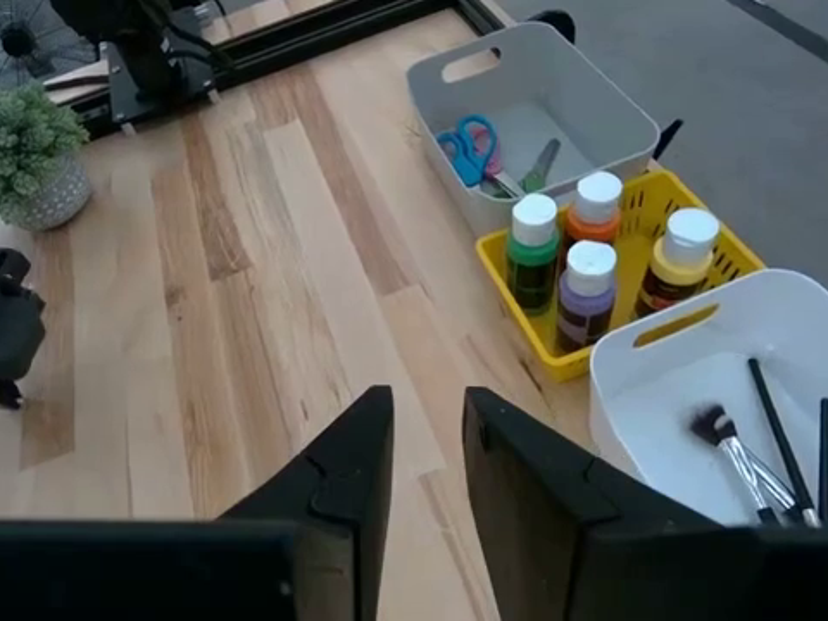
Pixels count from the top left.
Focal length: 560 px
**What's the remaining forward stroke to the thin dark-handled brush at (827, 402)?**
19.7 centimeters

**Side of the thin dark-handled brush at (827, 402) with respect to the end effector: left or right?**
right

